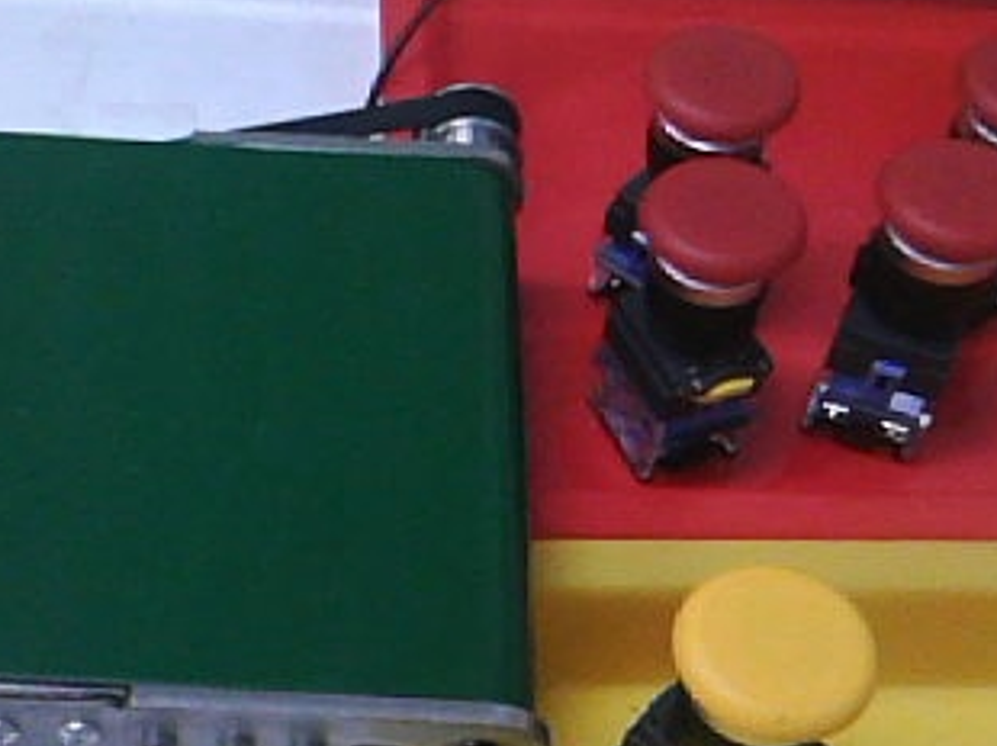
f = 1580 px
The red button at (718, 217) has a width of 36 millimeters.
